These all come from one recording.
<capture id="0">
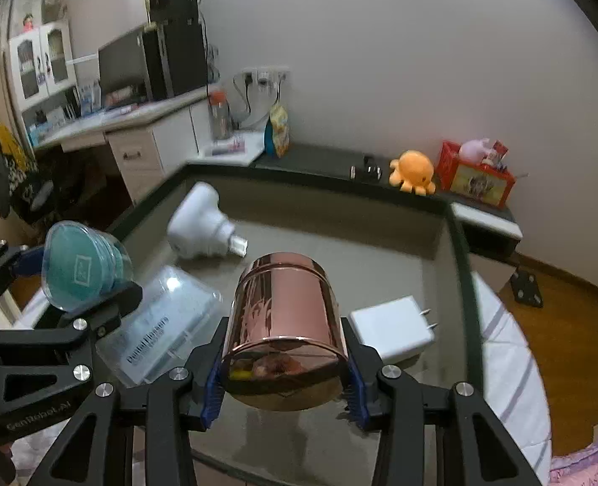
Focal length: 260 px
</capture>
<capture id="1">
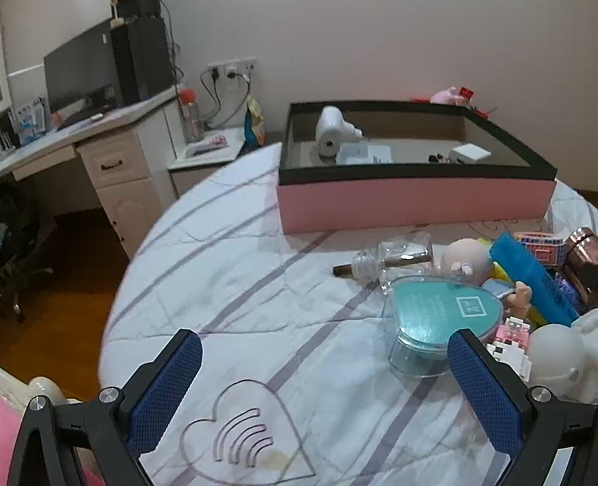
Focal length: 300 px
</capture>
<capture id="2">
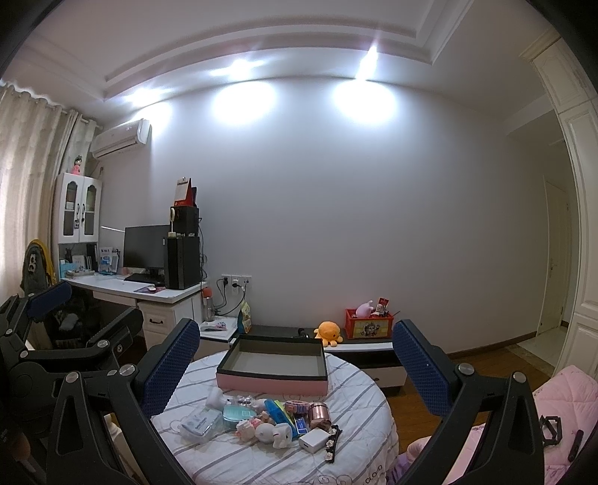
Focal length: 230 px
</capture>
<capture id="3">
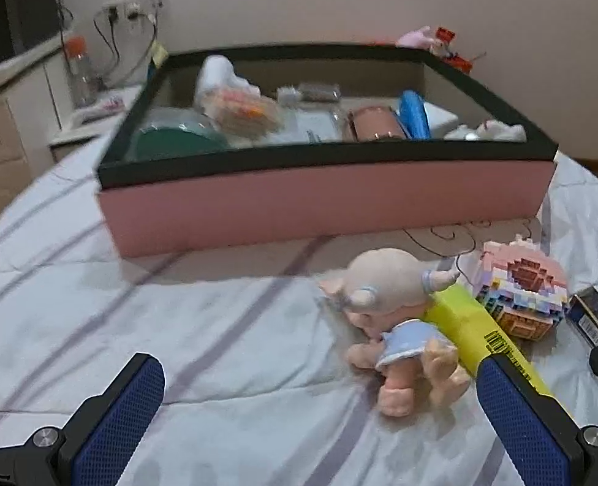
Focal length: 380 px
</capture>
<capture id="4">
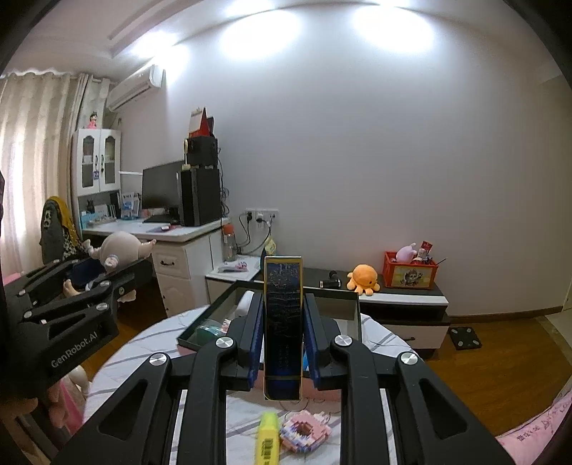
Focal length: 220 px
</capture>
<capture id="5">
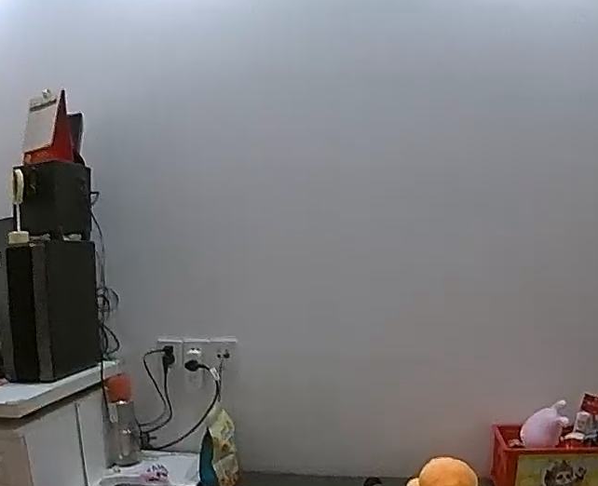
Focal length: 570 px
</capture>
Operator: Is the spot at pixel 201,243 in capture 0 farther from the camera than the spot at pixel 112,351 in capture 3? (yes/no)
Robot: Yes.
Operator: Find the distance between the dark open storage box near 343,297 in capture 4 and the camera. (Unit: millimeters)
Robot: Approx. 442 millimeters.
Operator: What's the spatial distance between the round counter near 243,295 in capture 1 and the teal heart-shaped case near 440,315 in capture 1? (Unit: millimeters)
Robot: Approx. 128 millimeters.
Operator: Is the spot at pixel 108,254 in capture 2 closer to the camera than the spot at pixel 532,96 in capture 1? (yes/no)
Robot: No.
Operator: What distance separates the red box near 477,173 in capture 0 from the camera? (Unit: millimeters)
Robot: Approx. 837 millimeters.
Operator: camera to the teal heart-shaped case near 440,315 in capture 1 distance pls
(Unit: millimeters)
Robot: Approx. 140 millimeters.
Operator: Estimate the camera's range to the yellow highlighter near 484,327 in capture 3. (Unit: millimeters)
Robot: Approx. 150 millimeters.
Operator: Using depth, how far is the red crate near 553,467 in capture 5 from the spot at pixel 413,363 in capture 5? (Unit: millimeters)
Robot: Approx. 476 millimeters.
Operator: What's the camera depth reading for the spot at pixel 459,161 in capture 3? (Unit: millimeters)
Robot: Approx. 193 millimeters.
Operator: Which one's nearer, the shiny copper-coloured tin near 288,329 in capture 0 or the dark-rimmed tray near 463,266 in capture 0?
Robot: The shiny copper-coloured tin.
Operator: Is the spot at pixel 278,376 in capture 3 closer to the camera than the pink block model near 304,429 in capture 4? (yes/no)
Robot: Yes.
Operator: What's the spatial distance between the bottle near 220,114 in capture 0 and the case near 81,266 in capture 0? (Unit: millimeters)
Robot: Approx. 1214 millimeters.
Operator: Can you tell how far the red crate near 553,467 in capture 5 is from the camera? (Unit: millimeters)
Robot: Approx. 1238 millimeters.
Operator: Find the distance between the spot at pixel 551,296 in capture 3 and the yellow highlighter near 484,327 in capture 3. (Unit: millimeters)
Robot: Approx. 41 millimeters.
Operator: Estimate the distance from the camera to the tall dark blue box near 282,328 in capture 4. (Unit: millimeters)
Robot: Approx. 103 millimeters.
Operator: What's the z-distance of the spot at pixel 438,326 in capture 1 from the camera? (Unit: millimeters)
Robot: Approx. 135 millimeters.
